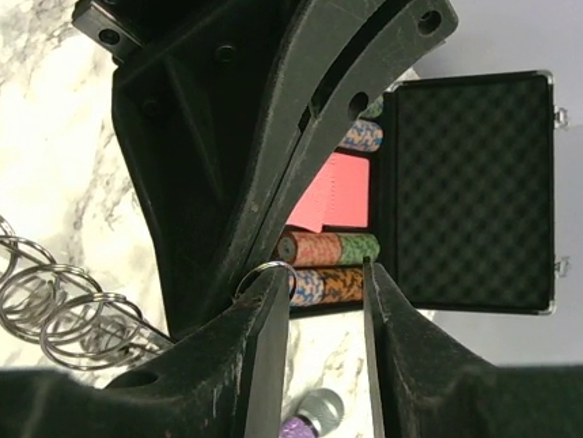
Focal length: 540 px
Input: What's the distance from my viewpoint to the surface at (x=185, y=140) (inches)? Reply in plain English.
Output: From the lens, the surface at (x=185, y=140) is about 6.3 inches away.
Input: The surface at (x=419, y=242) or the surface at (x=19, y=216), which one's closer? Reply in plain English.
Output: For the surface at (x=19, y=216) versus the surface at (x=419, y=242), closer to the camera is the surface at (x=19, y=216).
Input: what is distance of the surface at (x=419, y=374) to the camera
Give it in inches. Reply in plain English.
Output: From the viewpoint of this photo, the surface at (x=419, y=374) is 2.9 inches away.
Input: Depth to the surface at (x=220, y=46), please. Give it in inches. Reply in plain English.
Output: The surface at (x=220, y=46) is at a depth of 6.1 inches.
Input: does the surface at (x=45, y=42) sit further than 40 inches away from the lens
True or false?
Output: False
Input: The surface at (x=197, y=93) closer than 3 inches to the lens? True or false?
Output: False
